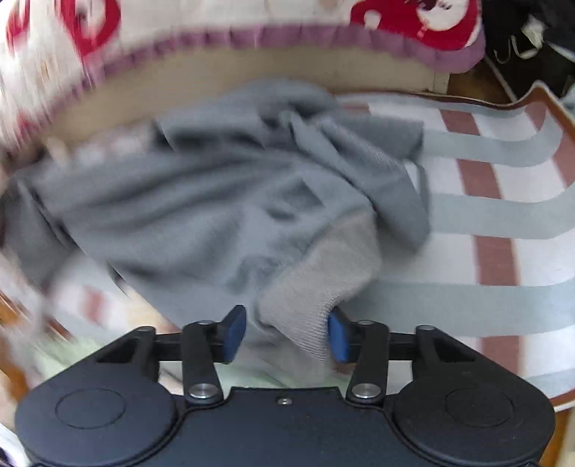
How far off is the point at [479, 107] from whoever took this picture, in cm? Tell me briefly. About 40.1 centimetres from the camera.
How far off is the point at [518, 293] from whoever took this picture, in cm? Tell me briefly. About 25.6 centimetres from the camera.
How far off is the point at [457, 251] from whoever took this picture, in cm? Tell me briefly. About 30.4 centimetres from the camera.
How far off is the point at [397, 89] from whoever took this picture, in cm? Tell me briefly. About 43.7 centimetres from the camera.
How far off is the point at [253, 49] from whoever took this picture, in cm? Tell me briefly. About 41.7 centimetres from the camera.
